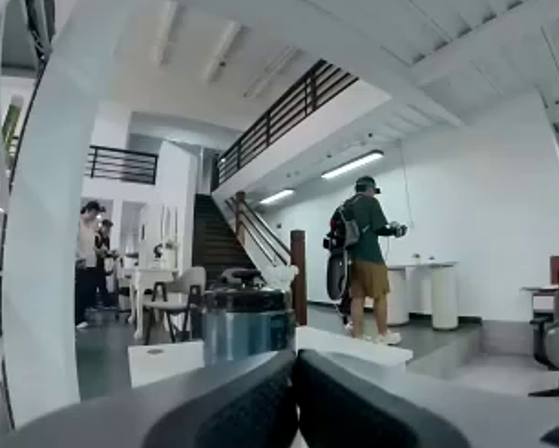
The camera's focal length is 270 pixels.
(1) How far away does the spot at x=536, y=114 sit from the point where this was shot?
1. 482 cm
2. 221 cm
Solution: 2.
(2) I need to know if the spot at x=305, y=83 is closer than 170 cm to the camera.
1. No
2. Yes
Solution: 1.
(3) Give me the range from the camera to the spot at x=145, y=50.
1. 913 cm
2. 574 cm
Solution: 2.
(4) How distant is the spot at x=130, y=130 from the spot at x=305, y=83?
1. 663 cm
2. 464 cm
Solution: 2.
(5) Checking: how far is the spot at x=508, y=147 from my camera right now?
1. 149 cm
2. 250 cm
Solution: 2.
